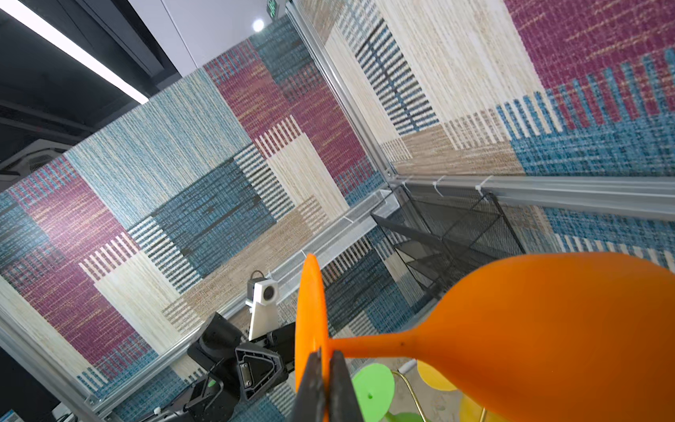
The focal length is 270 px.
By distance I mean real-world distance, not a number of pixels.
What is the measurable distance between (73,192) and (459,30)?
881 mm

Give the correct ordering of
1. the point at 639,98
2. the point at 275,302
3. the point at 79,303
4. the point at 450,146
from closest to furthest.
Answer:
the point at 639,98
the point at 275,302
the point at 450,146
the point at 79,303

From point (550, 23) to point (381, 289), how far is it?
0.754 meters

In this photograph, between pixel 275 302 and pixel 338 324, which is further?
pixel 338 324

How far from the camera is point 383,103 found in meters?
0.677

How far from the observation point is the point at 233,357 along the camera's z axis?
0.427 meters

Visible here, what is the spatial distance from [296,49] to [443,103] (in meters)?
0.469

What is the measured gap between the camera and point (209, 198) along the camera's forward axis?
72.7 centimetres

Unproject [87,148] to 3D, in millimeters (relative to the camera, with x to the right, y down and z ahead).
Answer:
(-615, -144, 629)

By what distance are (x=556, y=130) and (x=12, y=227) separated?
1103 mm

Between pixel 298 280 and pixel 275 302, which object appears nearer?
pixel 275 302

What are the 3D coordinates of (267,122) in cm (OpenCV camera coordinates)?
(-20.1, -23.5, 75.8)

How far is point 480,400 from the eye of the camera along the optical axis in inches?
4.65

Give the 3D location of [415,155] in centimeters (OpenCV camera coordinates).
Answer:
(19.8, -13.2, 70.3)

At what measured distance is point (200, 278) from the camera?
73.8 centimetres

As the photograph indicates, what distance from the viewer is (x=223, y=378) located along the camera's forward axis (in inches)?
16.62

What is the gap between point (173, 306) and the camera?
72.2 cm

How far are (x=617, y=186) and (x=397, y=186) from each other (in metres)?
0.489

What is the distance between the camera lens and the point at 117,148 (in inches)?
25.51

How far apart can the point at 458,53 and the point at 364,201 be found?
469 millimetres

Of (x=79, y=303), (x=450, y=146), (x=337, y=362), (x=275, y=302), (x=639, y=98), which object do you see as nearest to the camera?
(x=337, y=362)

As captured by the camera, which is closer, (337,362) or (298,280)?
(337,362)

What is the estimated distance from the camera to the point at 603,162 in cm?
36.7
